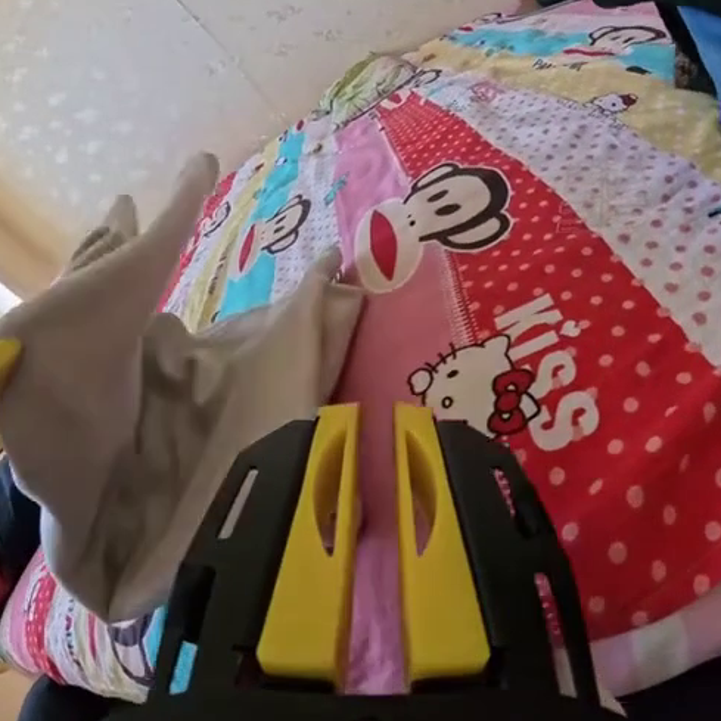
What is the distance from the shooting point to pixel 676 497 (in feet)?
0.434

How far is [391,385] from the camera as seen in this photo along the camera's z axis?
0.271m

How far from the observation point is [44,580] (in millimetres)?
439

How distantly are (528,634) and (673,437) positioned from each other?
0.448ft

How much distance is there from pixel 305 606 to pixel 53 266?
7.589ft

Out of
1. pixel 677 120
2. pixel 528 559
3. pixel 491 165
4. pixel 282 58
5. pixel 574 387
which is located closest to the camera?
pixel 528 559

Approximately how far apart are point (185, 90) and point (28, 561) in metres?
1.558

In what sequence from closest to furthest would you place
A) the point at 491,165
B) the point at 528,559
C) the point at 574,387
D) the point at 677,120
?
the point at 528,559 → the point at 574,387 → the point at 677,120 → the point at 491,165

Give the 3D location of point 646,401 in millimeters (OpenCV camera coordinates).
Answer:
(131, 15, 163)

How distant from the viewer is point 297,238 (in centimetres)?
62.7

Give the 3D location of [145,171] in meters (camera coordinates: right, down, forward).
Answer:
(-0.884, -0.804, 1.519)

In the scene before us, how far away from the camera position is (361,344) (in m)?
0.328

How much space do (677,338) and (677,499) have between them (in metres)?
0.086

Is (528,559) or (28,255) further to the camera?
(28,255)

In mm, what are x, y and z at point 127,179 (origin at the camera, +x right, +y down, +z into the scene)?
(-978, -794, 1536)

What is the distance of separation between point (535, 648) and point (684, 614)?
0.419 feet

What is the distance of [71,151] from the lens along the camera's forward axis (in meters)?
1.417

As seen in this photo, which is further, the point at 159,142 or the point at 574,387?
the point at 159,142

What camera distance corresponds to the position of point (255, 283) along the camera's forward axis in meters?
0.605

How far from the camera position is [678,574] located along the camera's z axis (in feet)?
0.389

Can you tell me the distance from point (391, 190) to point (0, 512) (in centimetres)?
84.2

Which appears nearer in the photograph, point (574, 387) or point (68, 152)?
point (574, 387)

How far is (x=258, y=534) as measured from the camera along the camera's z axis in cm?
7.5
